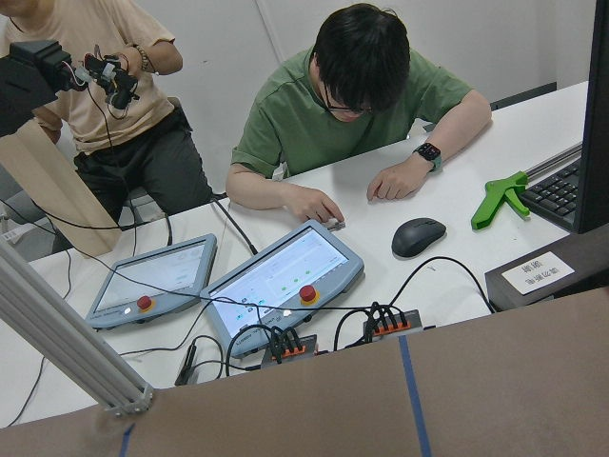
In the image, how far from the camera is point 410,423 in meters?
0.49

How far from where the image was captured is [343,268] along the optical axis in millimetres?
819

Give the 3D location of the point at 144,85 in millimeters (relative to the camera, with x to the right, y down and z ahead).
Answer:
(-556, -489, 1516)

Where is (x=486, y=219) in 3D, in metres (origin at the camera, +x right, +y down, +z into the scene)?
(0.332, -0.014, 0.808)

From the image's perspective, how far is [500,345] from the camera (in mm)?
519

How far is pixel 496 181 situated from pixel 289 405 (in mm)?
597

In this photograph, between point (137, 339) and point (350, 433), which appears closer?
point (350, 433)

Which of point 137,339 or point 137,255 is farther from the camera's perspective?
point 137,255

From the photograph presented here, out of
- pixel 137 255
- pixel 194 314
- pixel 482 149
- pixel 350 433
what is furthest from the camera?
pixel 137 255

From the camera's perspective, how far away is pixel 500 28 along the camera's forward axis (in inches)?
84.27

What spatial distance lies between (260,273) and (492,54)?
1.94 meters

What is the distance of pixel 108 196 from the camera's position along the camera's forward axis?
1.52 meters

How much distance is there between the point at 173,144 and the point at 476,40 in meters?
1.59

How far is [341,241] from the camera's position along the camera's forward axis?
878mm

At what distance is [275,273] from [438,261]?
31.3 centimetres

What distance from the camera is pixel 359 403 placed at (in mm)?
526

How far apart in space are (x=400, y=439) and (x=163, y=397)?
34.6 cm

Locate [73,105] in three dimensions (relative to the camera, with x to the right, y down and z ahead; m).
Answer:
(-0.779, -0.410, 1.476)

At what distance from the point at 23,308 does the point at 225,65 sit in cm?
193.8

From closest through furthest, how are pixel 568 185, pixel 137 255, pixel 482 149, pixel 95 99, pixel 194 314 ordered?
pixel 568 185 < pixel 194 314 < pixel 482 149 < pixel 137 255 < pixel 95 99

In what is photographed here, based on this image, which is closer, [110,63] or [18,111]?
[18,111]

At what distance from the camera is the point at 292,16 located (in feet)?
6.84

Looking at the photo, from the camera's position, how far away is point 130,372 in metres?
0.60
